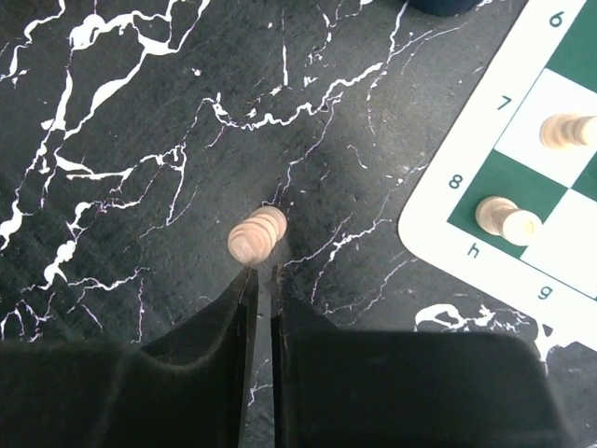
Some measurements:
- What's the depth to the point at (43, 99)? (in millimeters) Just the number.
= 197
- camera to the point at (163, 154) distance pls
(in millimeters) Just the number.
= 195
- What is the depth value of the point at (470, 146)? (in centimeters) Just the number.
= 17.8
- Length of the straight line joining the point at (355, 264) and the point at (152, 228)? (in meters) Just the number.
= 0.103
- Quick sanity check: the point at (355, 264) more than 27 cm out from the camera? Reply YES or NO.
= NO
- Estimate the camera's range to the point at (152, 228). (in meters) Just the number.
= 0.203
